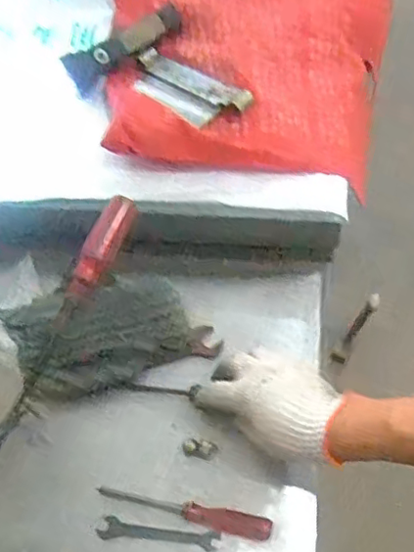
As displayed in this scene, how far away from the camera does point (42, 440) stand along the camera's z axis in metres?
0.621

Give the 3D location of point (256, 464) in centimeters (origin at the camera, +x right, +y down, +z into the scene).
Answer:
(4.9, 18.7, 58.5)

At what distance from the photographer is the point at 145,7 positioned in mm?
810

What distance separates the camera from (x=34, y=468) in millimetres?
610

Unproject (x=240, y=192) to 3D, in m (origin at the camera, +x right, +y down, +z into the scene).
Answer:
(0.037, -0.091, 0.673)

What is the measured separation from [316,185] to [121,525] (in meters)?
0.412

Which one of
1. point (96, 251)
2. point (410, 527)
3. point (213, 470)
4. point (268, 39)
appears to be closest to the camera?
point (213, 470)

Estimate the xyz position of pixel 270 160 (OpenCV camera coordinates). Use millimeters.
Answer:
(71, -127, 678)

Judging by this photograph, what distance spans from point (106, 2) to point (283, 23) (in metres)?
0.245

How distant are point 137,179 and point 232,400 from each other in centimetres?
27.9

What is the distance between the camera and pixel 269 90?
0.704 metres

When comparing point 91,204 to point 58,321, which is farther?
point 91,204

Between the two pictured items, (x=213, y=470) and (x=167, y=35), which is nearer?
(x=213, y=470)

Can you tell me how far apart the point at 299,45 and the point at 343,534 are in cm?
66.0

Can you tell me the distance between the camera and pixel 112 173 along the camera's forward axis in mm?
718

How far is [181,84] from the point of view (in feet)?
2.363

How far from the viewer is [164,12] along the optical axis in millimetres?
792

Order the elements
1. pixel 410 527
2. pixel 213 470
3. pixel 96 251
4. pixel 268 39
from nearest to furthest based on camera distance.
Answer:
pixel 213 470 → pixel 96 251 → pixel 268 39 → pixel 410 527

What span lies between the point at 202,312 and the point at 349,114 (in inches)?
11.91

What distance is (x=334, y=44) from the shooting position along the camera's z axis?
29.85 inches

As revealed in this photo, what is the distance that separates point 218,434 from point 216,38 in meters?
0.465

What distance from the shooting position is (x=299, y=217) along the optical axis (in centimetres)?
67.2

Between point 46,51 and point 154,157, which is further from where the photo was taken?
point 46,51
